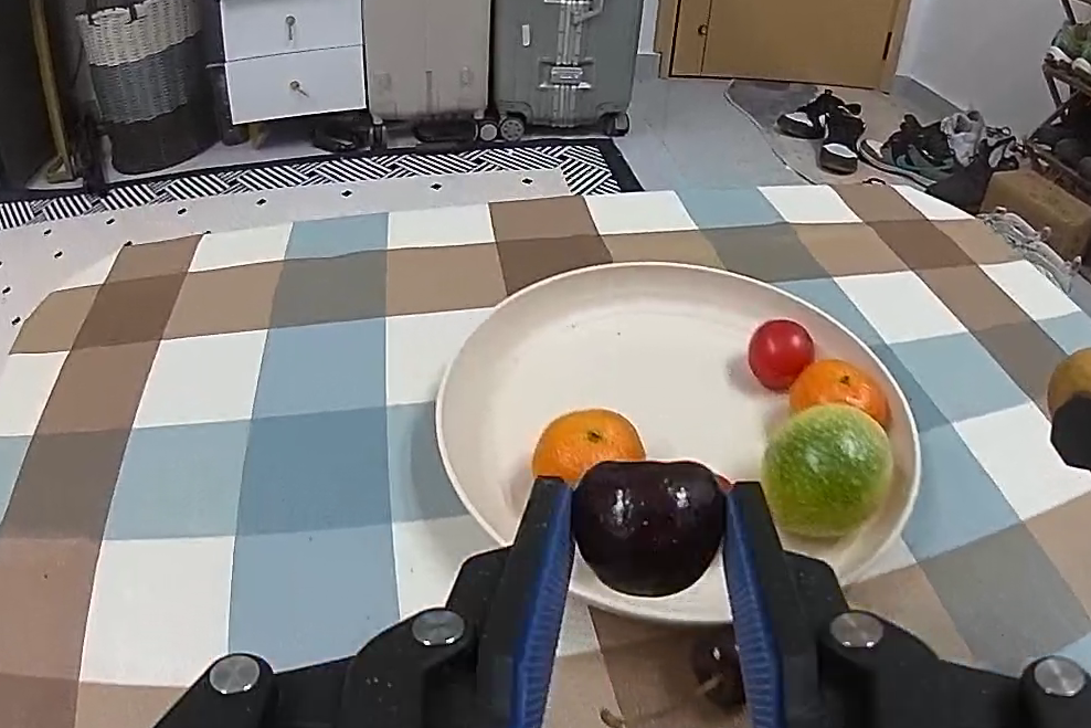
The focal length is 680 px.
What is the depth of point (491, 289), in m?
0.45
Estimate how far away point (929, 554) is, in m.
0.32
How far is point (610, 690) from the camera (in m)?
0.25
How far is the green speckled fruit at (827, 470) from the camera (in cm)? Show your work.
True size: about 6.0 cm
Endpoints: (827, 405), (827, 538)
Size in the image = 538 - 405 = 133 px
Depth = focal length * true size / size in the image = 680 * 6.0 / 133 = 30.7 cm
